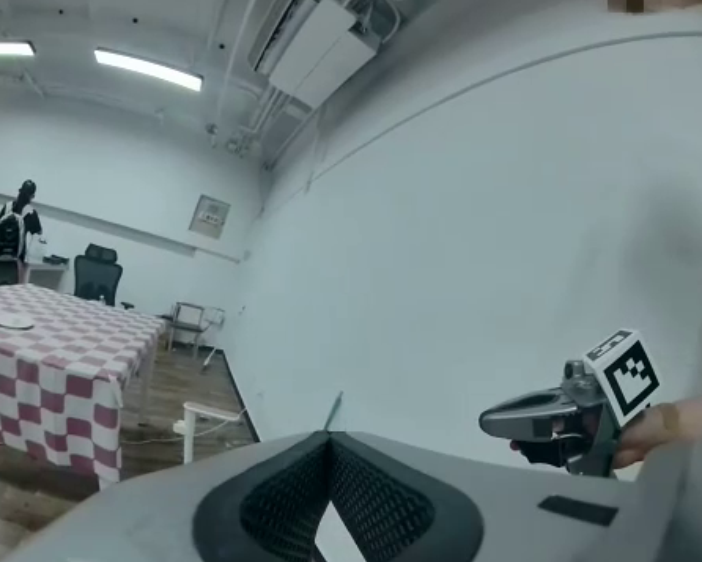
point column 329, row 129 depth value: 216 cm
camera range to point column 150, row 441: 94 cm
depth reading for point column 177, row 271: 284 cm
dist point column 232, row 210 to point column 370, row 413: 345 cm
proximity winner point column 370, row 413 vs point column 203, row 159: point column 370, row 413
